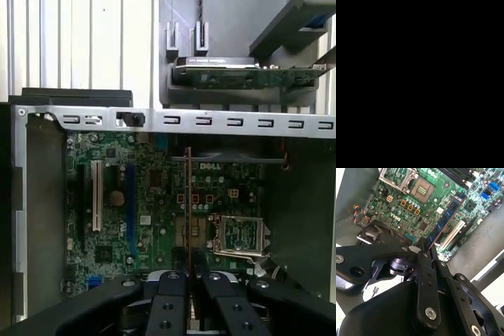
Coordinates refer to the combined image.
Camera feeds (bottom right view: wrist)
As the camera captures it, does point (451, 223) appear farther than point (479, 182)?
Yes

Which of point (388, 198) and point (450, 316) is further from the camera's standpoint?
point (388, 198)

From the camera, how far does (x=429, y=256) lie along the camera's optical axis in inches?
5.02

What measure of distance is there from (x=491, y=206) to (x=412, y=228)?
0.187 meters

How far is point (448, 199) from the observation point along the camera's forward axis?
12.23 inches

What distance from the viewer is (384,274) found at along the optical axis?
0.104 m

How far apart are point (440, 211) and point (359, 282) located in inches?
11.40

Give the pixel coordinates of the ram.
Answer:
(445, 221)

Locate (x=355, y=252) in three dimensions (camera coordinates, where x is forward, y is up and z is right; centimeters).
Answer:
(8.2, 0.0, -3.8)

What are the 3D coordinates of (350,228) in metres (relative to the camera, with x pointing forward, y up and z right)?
(0.259, 0.044, -0.131)

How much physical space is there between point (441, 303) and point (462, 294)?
15 mm

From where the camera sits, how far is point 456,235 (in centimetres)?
34.9

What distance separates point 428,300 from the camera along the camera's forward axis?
70 mm

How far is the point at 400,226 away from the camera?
1.127 feet

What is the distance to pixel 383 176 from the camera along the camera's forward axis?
0.900ft

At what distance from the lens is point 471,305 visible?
0.100 metres

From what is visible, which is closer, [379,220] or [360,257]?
[360,257]

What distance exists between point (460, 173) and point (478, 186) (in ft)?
0.161
